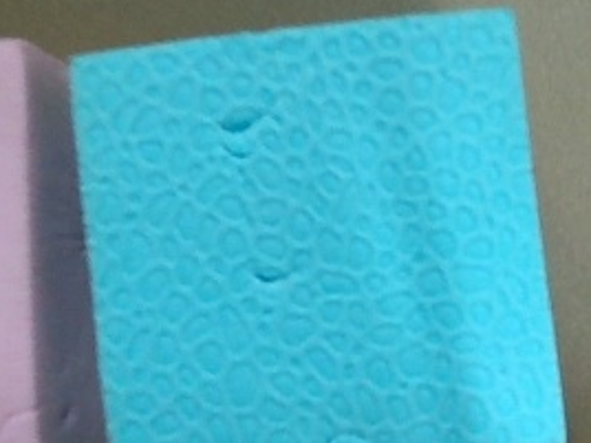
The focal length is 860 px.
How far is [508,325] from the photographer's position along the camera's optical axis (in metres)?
0.108

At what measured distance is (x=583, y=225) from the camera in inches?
6.58

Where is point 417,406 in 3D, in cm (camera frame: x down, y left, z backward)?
(2.4, -1.6, -10.9)

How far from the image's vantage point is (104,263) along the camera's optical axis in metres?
0.117

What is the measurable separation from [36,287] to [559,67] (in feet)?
0.356

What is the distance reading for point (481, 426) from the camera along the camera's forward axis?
0.108 meters

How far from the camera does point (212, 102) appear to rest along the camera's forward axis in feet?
0.382

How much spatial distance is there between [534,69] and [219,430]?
0.334ft

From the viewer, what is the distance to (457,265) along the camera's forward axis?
0.110 metres

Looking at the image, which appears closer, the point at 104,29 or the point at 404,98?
the point at 404,98

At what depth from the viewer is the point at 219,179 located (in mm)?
115

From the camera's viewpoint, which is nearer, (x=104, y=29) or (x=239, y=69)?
(x=239, y=69)

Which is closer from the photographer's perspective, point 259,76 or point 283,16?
point 259,76

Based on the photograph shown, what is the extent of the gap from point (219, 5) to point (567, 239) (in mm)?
86

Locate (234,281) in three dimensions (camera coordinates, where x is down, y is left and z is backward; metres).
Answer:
(0.008, 0.008, -0.114)

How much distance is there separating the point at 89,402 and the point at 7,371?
16mm

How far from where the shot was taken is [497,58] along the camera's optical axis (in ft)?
0.368

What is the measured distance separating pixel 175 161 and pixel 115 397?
32 millimetres

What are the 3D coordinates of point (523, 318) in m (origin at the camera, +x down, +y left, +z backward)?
(0.013, -0.030, -0.108)

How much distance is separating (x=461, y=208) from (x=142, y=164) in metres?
0.042

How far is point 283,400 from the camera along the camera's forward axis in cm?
11.1
